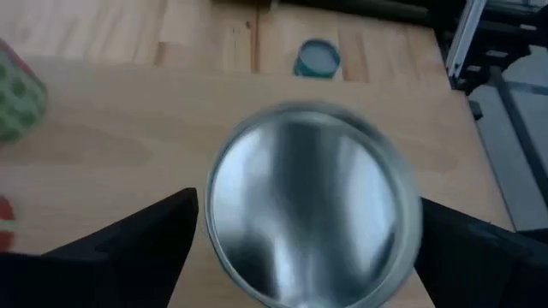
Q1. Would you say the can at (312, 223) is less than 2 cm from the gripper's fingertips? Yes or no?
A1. No.

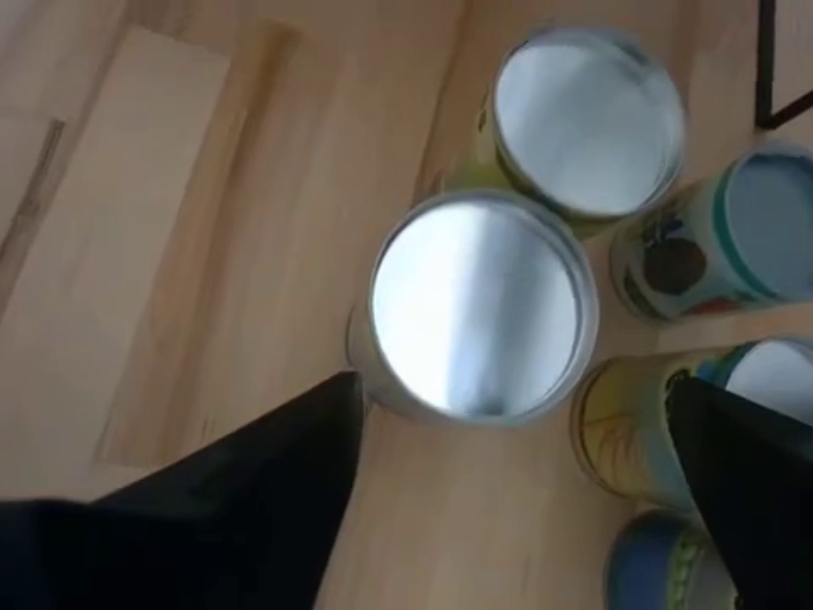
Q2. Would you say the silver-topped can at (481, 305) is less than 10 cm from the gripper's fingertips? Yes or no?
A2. Yes.

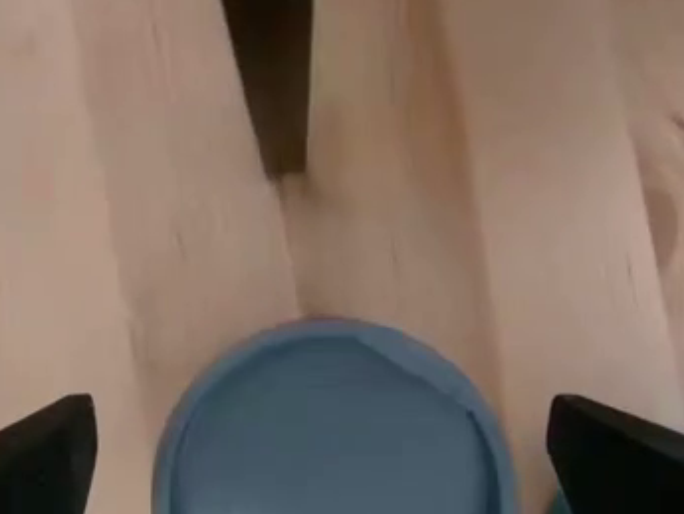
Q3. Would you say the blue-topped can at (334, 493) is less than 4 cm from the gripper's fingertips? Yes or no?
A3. Yes.

